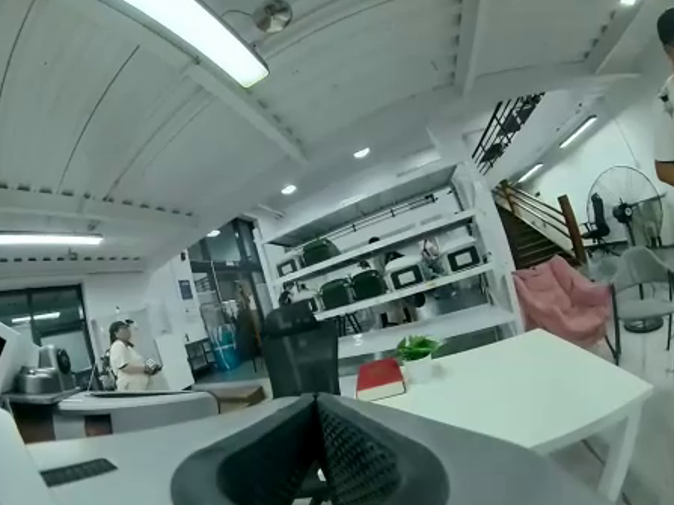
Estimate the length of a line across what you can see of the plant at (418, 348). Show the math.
True size: about 13.5 cm
Opposite edges: (397, 348), (435, 348)
Size in the image = 435 - 397 = 38 px
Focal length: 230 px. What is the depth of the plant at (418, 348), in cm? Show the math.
Distance = focal length * true size / size in the image = 230 * 13.5 / 38 = 81.7 cm
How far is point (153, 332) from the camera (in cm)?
356.3
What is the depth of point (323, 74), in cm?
152.6
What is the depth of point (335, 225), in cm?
236.9
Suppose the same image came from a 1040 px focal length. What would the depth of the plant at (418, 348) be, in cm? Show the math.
Distance = focal length * true size / size in the image = 1040 * 13.5 / 38 = 369.5 cm
